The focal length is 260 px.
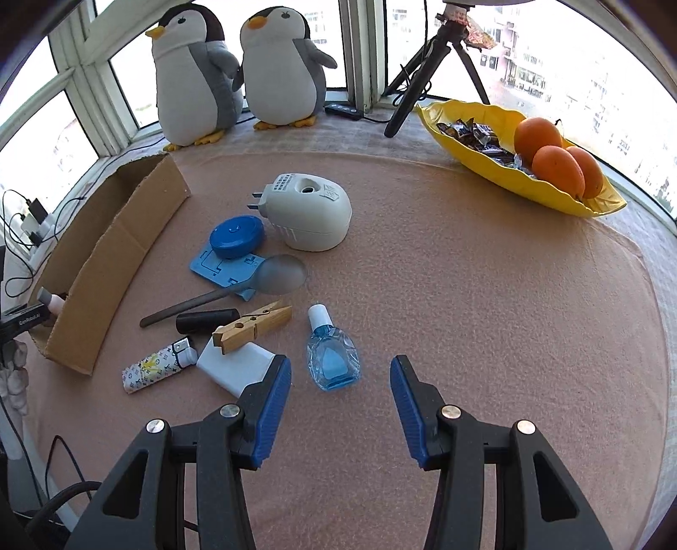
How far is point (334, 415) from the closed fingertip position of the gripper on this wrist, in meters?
0.04

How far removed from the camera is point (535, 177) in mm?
208

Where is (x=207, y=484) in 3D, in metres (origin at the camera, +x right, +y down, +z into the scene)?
(-0.032, 0.046, 0.045)

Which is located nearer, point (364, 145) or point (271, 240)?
point (271, 240)

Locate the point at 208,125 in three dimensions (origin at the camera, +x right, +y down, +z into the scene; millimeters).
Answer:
(-224, -288, 336)

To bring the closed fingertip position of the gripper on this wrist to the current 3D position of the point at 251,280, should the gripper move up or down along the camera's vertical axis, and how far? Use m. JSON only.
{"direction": "up", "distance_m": 0.047}

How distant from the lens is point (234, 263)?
0.20m

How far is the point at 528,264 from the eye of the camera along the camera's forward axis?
18.8 centimetres

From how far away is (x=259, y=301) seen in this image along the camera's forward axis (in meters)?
0.19

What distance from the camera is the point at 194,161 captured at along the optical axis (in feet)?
1.07

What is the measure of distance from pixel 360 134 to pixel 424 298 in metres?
0.26

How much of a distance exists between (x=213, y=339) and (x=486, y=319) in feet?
0.60

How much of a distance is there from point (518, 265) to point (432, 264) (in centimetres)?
8.3

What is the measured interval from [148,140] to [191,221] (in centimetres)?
50.6

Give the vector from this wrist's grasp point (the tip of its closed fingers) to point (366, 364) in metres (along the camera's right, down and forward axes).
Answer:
(0.016, 0.009, 0.033)

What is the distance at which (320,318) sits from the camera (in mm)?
168

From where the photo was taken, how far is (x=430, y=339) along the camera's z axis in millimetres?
166

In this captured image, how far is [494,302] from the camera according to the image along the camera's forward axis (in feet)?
0.57

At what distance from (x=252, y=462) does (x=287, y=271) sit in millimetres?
138

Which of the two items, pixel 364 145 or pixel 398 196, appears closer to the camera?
pixel 398 196

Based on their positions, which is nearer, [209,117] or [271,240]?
[271,240]

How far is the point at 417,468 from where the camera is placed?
12.6 cm

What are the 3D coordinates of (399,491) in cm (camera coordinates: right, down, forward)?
(3.5, 11.8, 12.0)

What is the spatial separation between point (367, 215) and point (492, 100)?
356 millimetres

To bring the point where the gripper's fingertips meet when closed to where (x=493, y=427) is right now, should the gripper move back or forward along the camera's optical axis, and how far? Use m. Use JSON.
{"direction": "back", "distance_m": 0.060}

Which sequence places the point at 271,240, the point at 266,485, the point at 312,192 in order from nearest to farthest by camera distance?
the point at 266,485
the point at 312,192
the point at 271,240

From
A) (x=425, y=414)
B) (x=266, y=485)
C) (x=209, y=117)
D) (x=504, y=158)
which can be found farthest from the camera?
(x=209, y=117)
